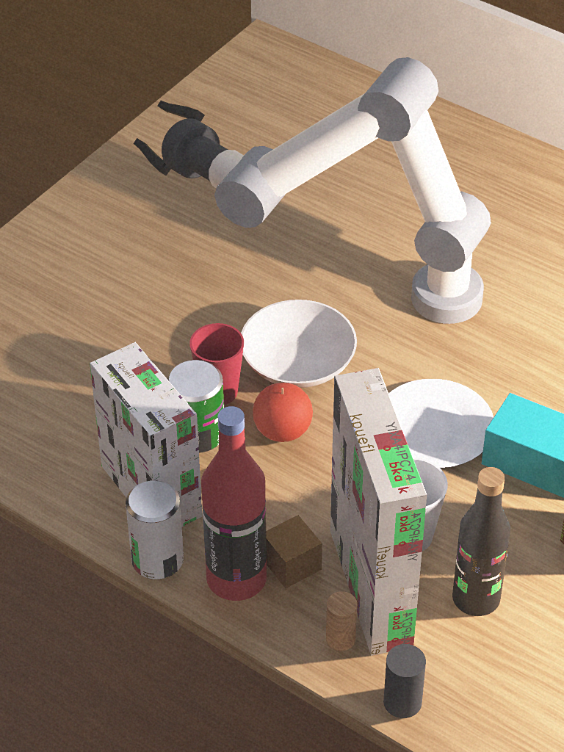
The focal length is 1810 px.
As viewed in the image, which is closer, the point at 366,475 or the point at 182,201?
the point at 366,475

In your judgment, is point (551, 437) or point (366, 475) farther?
point (551, 437)

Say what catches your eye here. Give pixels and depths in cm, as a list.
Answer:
- bottle [234,514]: 213.0 cm
- box [145,427]: 218.4 cm

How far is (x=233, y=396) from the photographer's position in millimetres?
2480

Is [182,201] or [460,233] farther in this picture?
[182,201]

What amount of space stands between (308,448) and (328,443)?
0.095ft

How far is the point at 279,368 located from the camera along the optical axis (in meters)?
2.521

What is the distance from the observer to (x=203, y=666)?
3210 millimetres

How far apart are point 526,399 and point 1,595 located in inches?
51.23

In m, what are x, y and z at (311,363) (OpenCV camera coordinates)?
(0.040, -0.018, 2.527)

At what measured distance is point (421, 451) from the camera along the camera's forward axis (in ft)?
7.919

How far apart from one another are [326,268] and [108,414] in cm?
51.9

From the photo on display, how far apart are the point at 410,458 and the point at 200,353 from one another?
0.520m

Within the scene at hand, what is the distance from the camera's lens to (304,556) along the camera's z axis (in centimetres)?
224.3

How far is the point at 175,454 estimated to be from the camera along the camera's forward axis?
222.7 centimetres

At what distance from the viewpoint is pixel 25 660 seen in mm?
3220

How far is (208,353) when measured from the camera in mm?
2476

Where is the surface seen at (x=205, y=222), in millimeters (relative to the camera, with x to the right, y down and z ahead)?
(-114, -231, 2733)
